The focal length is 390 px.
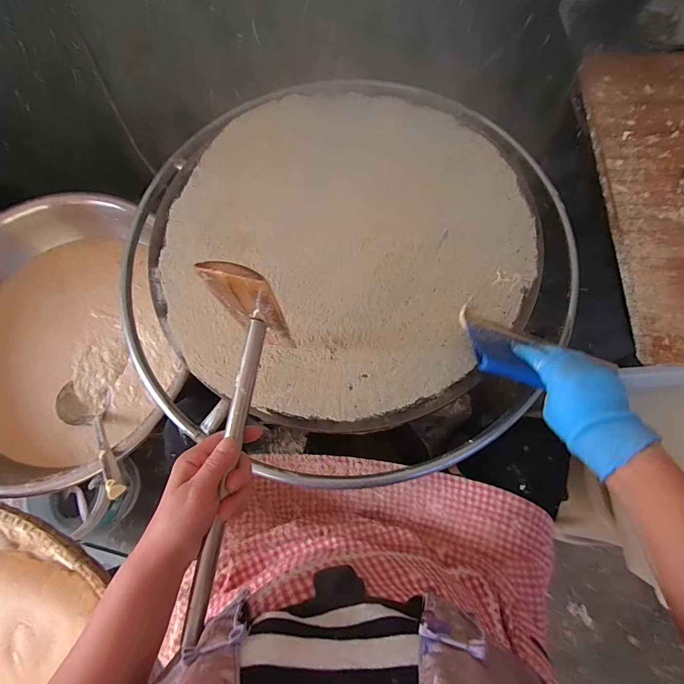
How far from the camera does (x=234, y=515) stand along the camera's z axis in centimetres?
35.0

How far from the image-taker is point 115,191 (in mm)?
1233

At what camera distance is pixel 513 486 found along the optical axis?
1.801ft

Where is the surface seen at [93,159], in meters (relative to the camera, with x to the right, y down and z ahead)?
(-0.728, -0.534, 1.143)

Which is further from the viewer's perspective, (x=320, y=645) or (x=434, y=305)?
(x=434, y=305)

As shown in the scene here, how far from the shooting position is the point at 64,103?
981mm

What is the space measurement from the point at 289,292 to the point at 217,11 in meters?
0.695

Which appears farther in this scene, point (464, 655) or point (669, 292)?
point (669, 292)

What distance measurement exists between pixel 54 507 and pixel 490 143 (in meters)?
1.261

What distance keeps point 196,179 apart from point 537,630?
2.615 feet

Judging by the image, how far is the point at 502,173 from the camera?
2.021 ft

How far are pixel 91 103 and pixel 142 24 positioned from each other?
0.917 feet

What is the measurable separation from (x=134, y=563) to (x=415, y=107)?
0.733 metres

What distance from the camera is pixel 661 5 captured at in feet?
2.591

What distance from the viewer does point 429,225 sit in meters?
0.593

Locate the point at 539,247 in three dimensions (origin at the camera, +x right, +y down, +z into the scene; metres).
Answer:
(0.285, -0.135, 0.570)

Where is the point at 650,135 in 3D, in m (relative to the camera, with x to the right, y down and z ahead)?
(0.505, -0.336, 0.654)

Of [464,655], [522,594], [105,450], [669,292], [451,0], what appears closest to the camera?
[464,655]

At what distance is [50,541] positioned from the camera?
0.601 meters

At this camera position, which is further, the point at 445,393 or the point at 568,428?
the point at 445,393

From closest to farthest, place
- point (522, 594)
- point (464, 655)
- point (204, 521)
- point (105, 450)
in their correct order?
1. point (464, 655)
2. point (204, 521)
3. point (522, 594)
4. point (105, 450)

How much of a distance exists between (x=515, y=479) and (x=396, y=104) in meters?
0.629

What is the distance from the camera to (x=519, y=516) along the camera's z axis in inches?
20.52
